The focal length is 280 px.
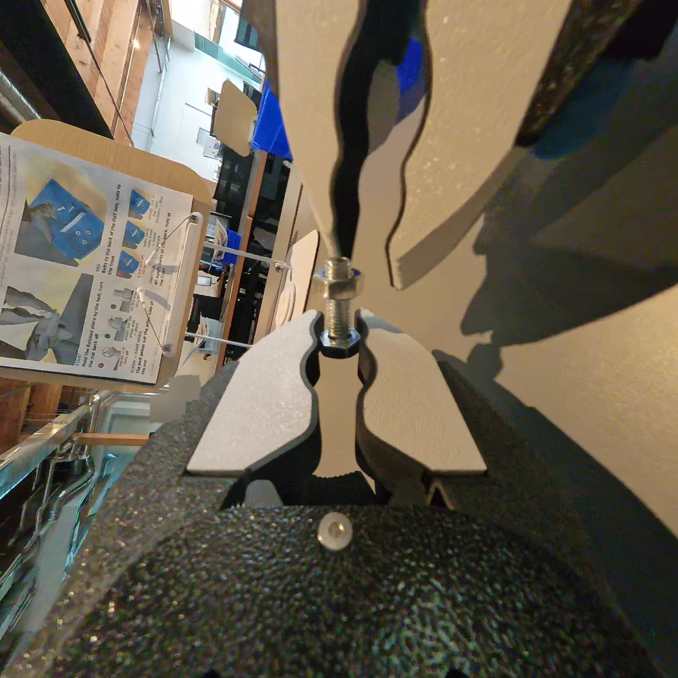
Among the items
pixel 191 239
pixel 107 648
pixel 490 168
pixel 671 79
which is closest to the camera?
pixel 107 648

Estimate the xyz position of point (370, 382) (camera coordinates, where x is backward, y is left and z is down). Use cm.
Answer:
(-8.6, -1.0, 1.3)

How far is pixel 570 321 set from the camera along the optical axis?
0.103 metres

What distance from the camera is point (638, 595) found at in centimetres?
7.6

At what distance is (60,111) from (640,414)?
17.314 ft

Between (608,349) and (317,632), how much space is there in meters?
0.111

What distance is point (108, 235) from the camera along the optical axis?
392mm

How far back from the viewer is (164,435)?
7.0cm

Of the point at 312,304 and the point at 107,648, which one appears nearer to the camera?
the point at 107,648

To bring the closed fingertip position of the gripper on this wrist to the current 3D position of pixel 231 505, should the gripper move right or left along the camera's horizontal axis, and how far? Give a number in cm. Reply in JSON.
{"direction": "left", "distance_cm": 2.2}

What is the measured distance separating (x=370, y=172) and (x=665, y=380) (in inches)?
10.76

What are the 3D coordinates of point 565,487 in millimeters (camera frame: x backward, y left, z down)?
(-95, -76, 49)

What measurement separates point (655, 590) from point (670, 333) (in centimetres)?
6.8

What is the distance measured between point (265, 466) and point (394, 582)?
0.033 meters

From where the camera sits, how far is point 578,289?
0.336ft

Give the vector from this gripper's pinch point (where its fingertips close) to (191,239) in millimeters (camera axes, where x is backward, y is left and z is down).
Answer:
(-265, 211, -131)

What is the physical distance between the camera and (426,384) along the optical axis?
0.279 ft

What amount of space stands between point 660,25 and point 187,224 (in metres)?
0.458

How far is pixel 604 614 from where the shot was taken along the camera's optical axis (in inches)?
1.70

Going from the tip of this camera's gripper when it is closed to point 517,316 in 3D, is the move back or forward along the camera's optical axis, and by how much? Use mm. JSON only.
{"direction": "back", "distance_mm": 22}

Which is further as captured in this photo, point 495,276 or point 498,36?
point 495,276

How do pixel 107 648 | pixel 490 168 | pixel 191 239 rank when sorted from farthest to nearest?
1. pixel 191 239
2. pixel 490 168
3. pixel 107 648

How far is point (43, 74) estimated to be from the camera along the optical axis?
2.769 meters

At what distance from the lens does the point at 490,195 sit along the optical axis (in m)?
0.072

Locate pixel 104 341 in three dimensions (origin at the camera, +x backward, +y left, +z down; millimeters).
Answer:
(-399, 329, 3)

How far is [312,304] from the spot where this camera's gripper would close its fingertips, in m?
0.219

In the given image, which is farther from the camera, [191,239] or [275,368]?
[191,239]
